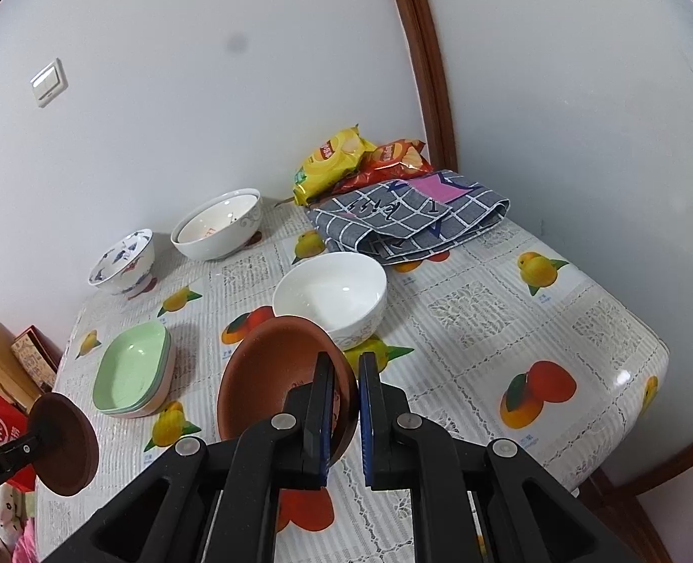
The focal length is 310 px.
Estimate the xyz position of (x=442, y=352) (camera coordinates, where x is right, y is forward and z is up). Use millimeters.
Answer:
(98, 299, -72)

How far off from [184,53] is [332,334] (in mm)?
617

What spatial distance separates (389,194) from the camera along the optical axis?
48.5 centimetres

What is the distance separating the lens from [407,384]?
282 mm

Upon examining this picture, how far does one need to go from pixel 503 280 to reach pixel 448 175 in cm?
23.8

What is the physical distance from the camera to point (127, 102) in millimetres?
442

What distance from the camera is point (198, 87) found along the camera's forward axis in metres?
0.49

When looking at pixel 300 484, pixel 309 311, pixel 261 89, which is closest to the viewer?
pixel 300 484

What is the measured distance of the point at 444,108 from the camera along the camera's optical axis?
2.047ft

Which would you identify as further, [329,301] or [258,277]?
[258,277]

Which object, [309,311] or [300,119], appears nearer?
[309,311]

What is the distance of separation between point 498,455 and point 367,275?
28.8 centimetres

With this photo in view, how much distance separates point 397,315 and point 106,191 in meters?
0.67

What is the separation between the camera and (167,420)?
301mm

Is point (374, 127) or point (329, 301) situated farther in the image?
point (374, 127)

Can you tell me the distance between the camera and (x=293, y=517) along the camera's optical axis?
203 mm

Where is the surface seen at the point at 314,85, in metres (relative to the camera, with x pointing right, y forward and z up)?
(-0.068, 0.568, 0.421)

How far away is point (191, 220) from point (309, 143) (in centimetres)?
30.8

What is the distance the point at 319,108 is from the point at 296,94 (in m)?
0.06

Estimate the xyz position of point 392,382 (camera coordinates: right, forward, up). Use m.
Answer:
(0.045, 0.288, -0.098)

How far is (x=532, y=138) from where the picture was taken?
44.2 cm

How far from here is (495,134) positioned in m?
0.53

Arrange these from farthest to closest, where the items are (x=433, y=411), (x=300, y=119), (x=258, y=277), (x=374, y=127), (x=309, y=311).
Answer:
(x=374, y=127)
(x=300, y=119)
(x=258, y=277)
(x=309, y=311)
(x=433, y=411)
